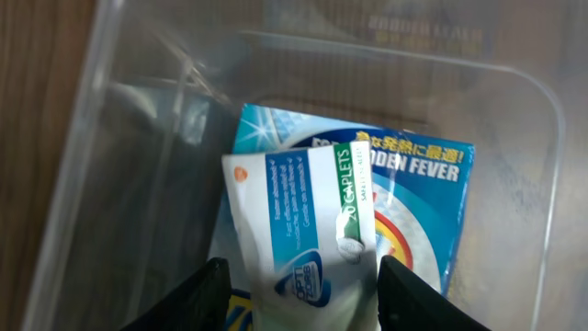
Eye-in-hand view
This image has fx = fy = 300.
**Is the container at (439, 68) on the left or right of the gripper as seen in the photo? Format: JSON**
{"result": "right"}

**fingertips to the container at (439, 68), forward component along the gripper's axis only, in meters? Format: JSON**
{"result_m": 0.09}

